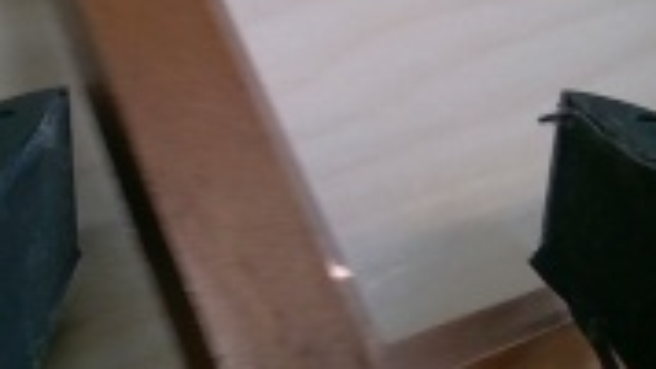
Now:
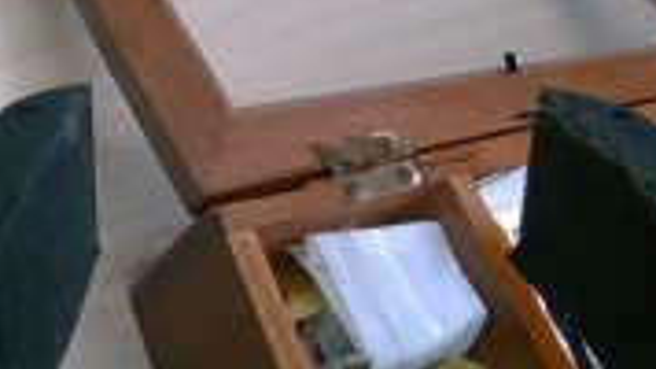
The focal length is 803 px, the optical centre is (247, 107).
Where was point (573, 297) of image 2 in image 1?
on the gripper
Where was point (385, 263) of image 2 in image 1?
out of view
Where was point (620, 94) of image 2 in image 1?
out of view
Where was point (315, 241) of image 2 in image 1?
out of view
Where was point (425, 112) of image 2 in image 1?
out of view
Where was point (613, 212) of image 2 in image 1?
on the gripper
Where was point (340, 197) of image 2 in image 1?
out of view
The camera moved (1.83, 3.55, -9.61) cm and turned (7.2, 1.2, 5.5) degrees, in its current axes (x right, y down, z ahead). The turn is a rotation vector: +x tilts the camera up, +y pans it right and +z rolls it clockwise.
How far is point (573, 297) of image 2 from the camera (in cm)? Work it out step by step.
In image 1: it moves with the camera, so can't triangulate
Depth ≈ 9.1 cm
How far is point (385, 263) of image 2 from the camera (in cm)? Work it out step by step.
In image 1: out of view, so can't triangulate
Depth ≈ 17.2 cm
